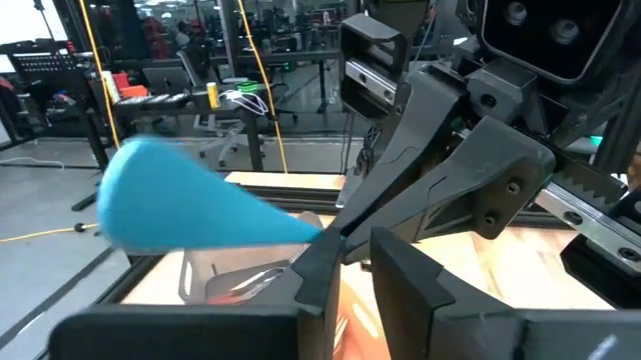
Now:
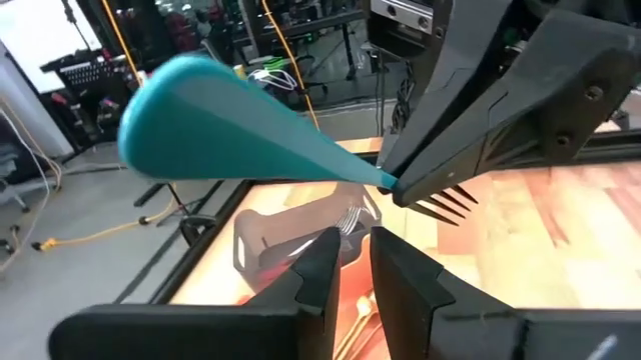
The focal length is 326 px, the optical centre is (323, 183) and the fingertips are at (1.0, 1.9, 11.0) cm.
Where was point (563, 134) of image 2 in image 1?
[490, 215]
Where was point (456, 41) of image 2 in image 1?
[410, 122]
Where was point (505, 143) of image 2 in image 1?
[442, 217]
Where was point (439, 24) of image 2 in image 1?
[399, 103]
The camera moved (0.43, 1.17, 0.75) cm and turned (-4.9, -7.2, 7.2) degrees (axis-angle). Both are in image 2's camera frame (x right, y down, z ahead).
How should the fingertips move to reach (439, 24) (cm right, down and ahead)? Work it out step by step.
In image 1: (399, 103)
Lens distortion: small
Without the rotation = (399, 103) rotated by (4.9, 7.2, -7.2) degrees = (433, 57)
Shift in y = 57 - 24 = 33 px
Pixels from centre = 57 - 183 = -126 px
Depth = (focal length * move down - pixels from centre * move ahead) / shift = (326 * 1.17 - (-126) * 0.75) / 33 = (381.42 - (-94.5)) / 33 = 475.92 / 33 = 14.4 cm
Right of the camera = (x - centre x) * depth / focal length = (439 - 323) * 14.4 / 326 = 5.1 cm
Down from the camera = (y - centre y) * depth / focal length = (24 - 183) * 14.4 / 326 = -7.0 cm
Offset = (right, down, depth) - fingertips = (5.1, -7.0, 14.4) - (1.0, 1.9, 11.0) = (4.1, -8.9, 3.4) cm
Between the fingers? no
